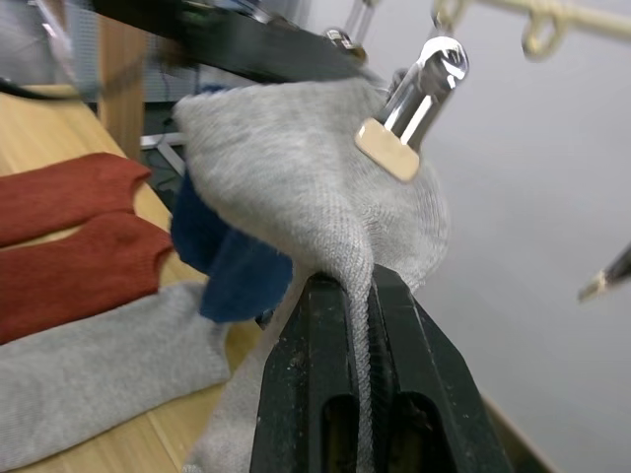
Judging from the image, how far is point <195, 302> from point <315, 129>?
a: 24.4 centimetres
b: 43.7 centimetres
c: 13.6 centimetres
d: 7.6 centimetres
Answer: a
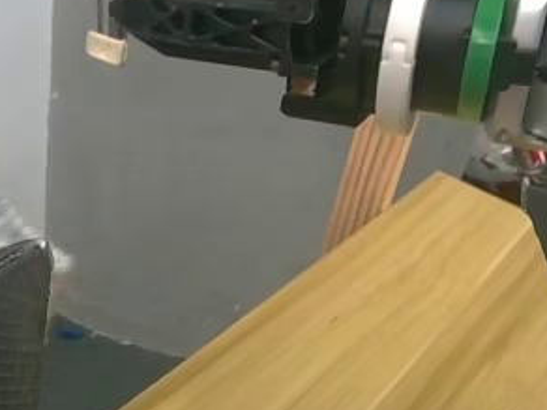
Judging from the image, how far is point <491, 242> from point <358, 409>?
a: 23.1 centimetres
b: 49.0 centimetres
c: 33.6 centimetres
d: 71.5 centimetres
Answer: a
